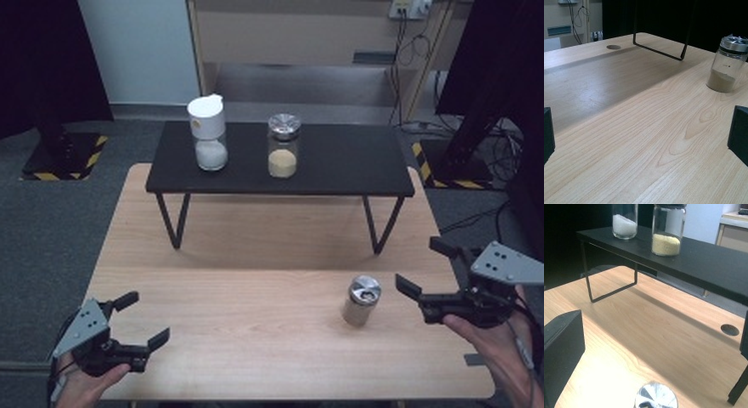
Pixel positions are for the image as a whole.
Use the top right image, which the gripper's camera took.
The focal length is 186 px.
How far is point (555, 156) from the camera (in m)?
0.26
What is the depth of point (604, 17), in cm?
167.9
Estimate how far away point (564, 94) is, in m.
0.40
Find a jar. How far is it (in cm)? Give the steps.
Pixel: (729, 64)
Opposite edges: (718, 91), (738, 36)
Size in pixels = √((738 − 718)² + (91 − 36)²) = 59 px
Real size ≈ 12.8 cm
Distance = focal length × real size / size in pixels = 186 × 12.8 / 59 = 40.4 cm
